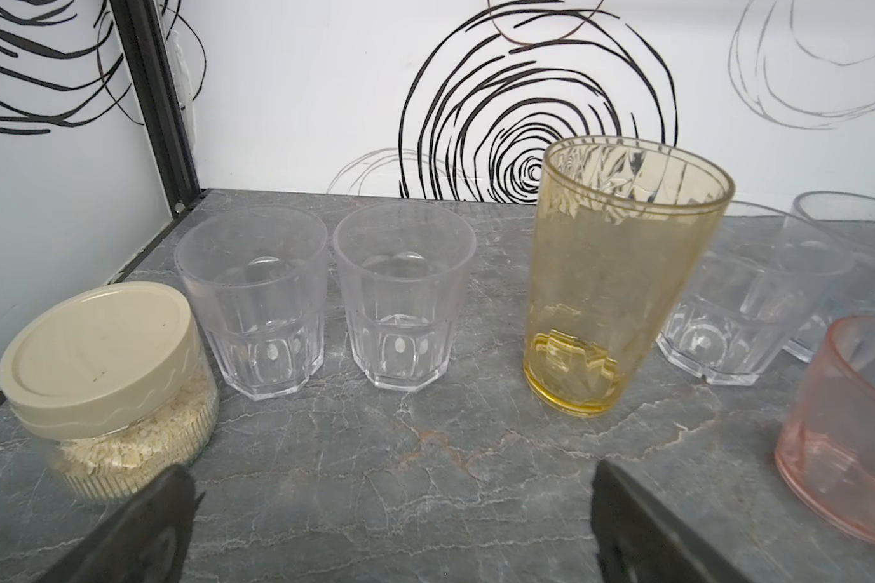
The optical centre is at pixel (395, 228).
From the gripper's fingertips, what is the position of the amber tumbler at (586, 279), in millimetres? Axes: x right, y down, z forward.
(95, -33, 115)
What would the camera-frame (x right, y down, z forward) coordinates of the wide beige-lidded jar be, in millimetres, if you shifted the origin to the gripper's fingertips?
(-123, 7, 91)
